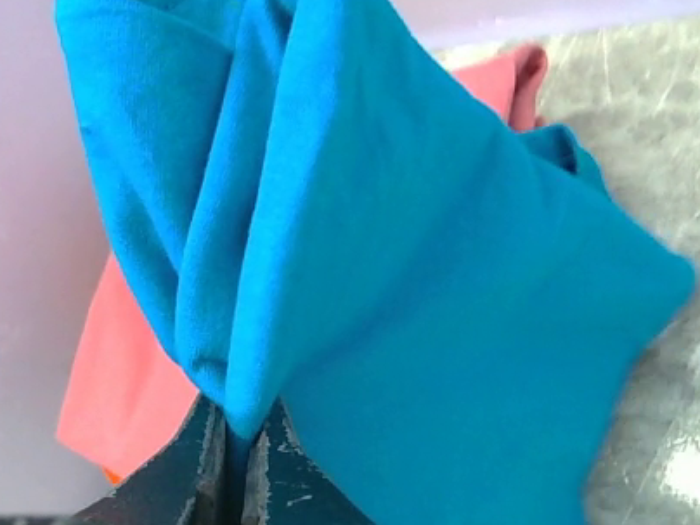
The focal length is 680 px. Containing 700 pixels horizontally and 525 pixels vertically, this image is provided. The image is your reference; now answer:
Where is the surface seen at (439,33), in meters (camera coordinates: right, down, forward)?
(0.050, -0.129, 0.407)

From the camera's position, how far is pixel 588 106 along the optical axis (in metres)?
0.352

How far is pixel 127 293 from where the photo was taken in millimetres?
381

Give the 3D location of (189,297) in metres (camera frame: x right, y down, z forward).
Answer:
(-0.029, 0.006, 0.121)

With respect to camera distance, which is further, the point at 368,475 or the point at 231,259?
the point at 368,475

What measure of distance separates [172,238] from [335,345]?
0.139 ft

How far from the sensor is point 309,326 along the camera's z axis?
134mm

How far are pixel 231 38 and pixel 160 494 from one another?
3.66 inches

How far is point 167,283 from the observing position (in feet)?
0.424

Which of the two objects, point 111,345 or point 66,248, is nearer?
point 111,345

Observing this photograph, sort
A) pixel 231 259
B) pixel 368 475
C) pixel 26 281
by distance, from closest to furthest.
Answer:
pixel 231 259 < pixel 368 475 < pixel 26 281

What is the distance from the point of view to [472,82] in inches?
11.78

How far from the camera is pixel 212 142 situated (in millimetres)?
129

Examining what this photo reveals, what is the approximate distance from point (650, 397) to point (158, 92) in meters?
0.253

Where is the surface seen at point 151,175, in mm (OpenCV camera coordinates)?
(-37, -16, 124)

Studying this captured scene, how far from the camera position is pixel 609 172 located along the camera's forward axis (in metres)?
0.337

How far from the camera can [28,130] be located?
1.405 ft

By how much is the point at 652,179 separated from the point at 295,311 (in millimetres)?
253

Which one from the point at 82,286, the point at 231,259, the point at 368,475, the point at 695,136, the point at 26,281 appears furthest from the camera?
the point at 82,286

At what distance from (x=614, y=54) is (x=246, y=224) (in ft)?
0.936

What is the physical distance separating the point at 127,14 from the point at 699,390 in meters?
0.266

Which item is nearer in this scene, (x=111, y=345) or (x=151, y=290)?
(x=151, y=290)

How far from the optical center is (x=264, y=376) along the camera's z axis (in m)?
0.116
